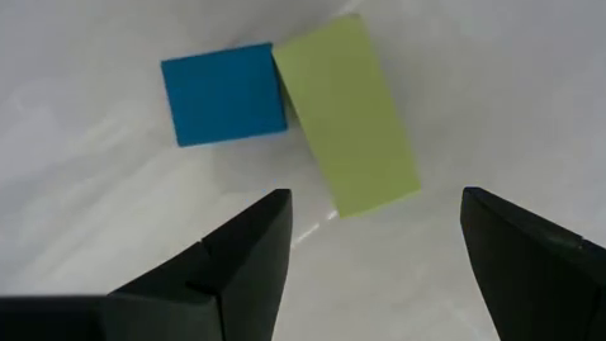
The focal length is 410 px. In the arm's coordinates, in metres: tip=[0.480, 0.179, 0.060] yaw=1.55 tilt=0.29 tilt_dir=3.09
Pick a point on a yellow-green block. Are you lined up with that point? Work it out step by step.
Yellow-green block: at (348, 115)
Going straight down, the gripper lands at: (377, 193)
Error right in the image ≈ -0.011 m
Error up in the image ≈ 0.025 m
Image right, in the arm's axes = (cos(yaw), sin(yaw)) = (cos(1.55), sin(1.55)) = (0.021, 1.000)
Image up, in the arm's axes = (-sin(yaw), cos(yaw)) = (-1.000, 0.021)
Move = error right · image right + error up · image up = -0.011 · (0.021, 1.000) + 0.025 · (-1.000, 0.021) = (-0.025, -0.010) m
Goal = tip + move = (0.480, 0.179) + (-0.025, -0.010) = (0.455, 0.169) m
Distance to move = √((-0.025)² + (-0.010)²) = 0.027 m
Lined up (within 0.02 m)? 0.027 ≥ 0.02, so no
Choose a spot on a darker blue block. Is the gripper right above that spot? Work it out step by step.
Darker blue block: at (225, 95)
Going straight down, the gripper lands at: (377, 193)
Error right in the image ≈ -0.050 m
Error up in the image ≈ 0.032 m
Image right, in the arm's axes = (cos(yaw), sin(yaw)) = (cos(1.55), sin(1.55)) = (0.021, 1.000)
Image up, in the arm's axes = (-sin(yaw), cos(yaw)) = (-1.000, 0.021)
Move = error right · image right + error up · image up = -0.050 · (0.021, 1.000) + 0.032 · (-1.000, 0.021) = (-0.033, -0.049) m
Goal = tip + move = (0.480, 0.179) + (-0.033, -0.049) = (0.447, 0.130) m
Distance to move = √((-0.033)² + (-0.049)²) = 0.059 m
Lined up (within 0.02 m)? 0.059 ≥ 0.02, so no
